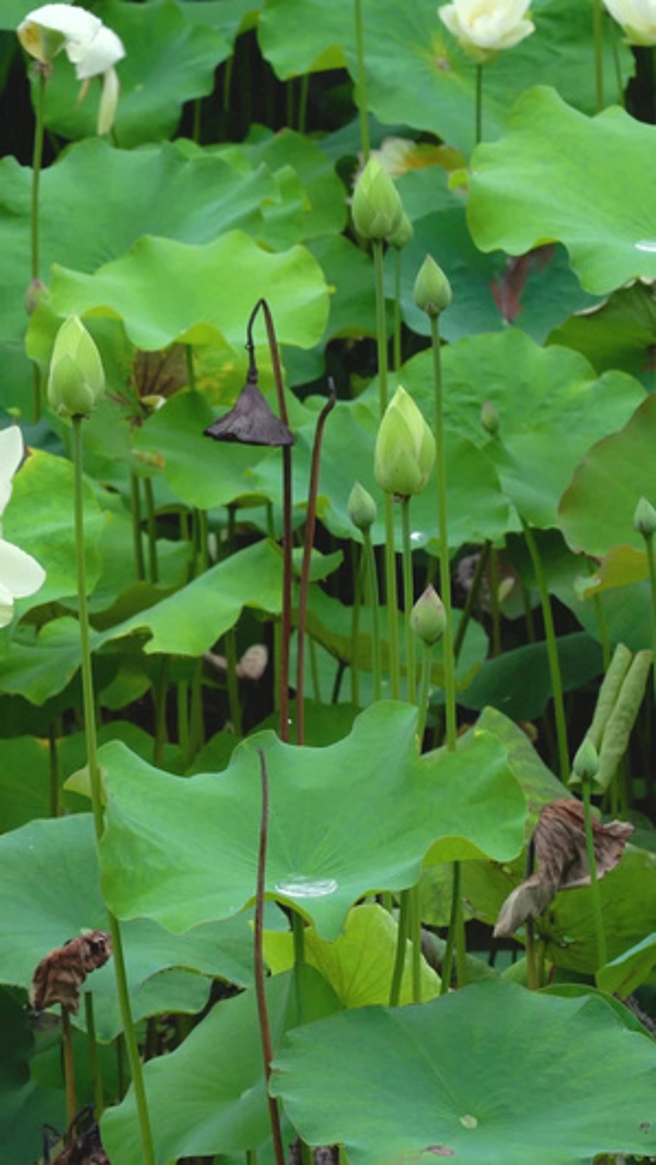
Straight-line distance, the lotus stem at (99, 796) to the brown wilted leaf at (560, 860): 1.9 feet.
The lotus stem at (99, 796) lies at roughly 9.3 feet from the camera.
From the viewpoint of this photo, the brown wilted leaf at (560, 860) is 10.2 feet away.
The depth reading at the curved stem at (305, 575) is 9.8 feet.
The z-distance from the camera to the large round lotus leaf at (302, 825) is 9.4 feet.
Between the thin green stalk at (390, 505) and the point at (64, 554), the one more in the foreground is the thin green stalk at (390, 505).
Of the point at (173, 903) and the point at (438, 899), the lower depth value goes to the point at (173, 903).
